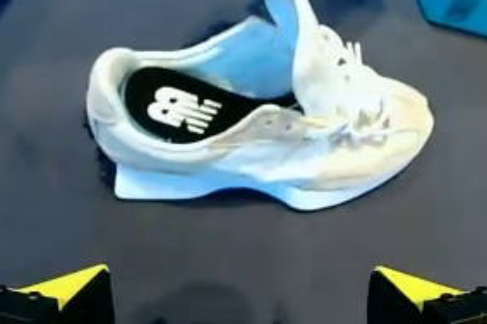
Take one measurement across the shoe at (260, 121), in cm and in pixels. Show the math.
Real span ≈ 15.0 cm
Opposite edges: (225, 31), (295, 208)
Apparent span = sqrt((295 - 225)^2 + (208 - 31)^2) = 190 px
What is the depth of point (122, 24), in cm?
37.9
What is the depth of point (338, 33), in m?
0.40
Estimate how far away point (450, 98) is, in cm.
37.2
